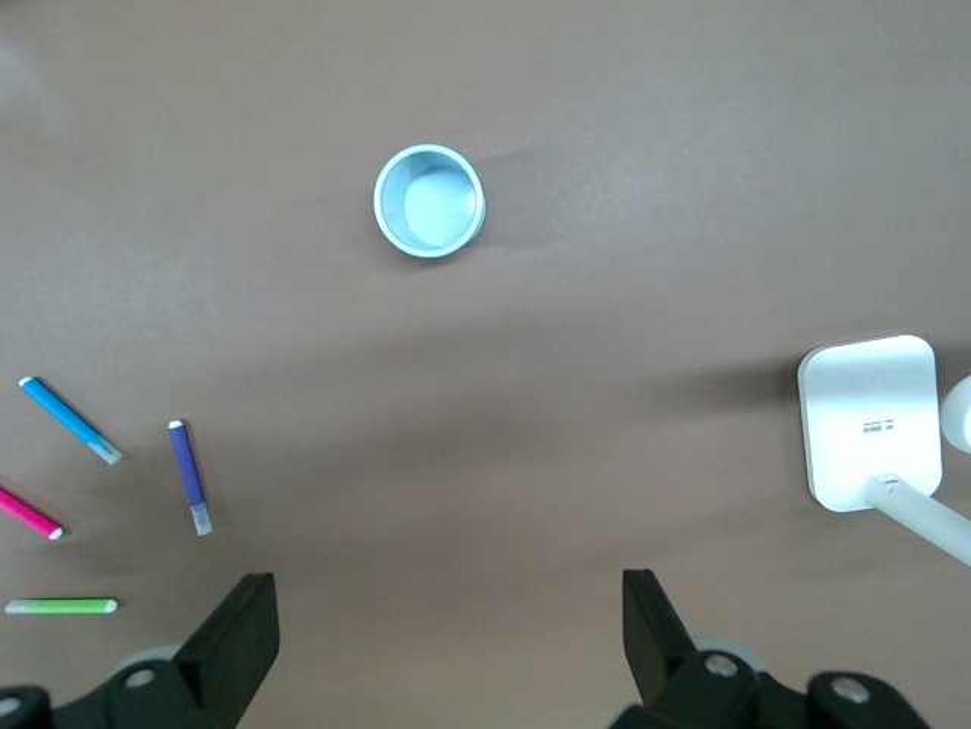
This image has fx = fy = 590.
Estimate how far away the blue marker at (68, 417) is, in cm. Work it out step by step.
Physical size ≈ 13.2 cm
Endpoints: (23, 378), (118, 461)
Size in pixels = √((118 − 23)² + (461 − 378)²) = 126 px
Distance = focal length × physical size ÷ size in pixels = 590 × 13.2 ÷ 126 = 61.8 cm
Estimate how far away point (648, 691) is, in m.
0.125
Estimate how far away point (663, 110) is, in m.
0.540
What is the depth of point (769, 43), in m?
0.522
